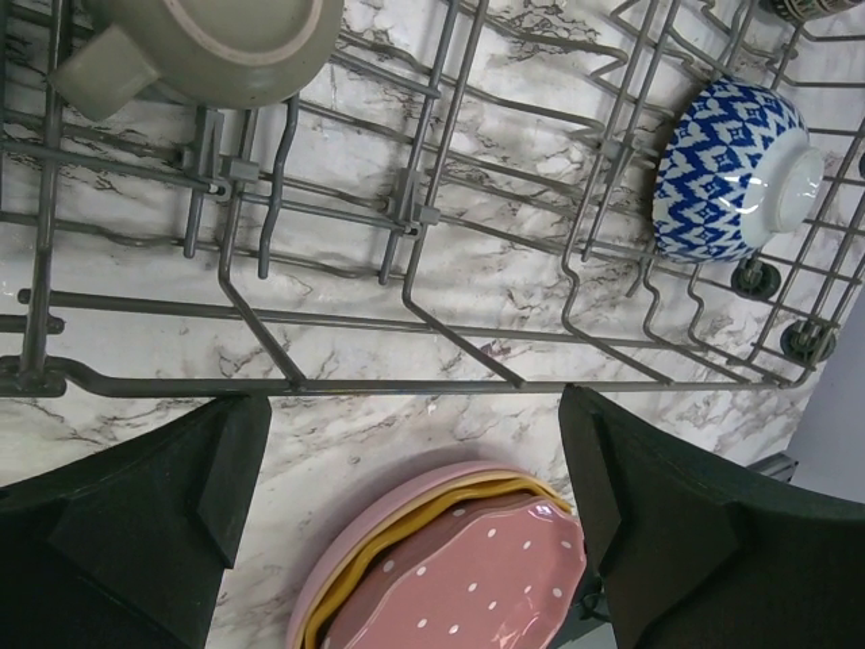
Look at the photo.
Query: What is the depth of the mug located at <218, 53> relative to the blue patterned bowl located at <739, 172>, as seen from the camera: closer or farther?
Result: closer
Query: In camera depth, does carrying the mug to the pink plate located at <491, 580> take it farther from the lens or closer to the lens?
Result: farther
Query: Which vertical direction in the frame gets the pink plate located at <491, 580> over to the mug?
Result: up
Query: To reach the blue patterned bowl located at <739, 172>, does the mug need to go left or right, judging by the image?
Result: right
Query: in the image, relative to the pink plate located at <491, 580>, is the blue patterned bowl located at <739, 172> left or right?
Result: right
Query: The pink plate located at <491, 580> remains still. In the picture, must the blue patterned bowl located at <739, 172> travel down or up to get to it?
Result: down
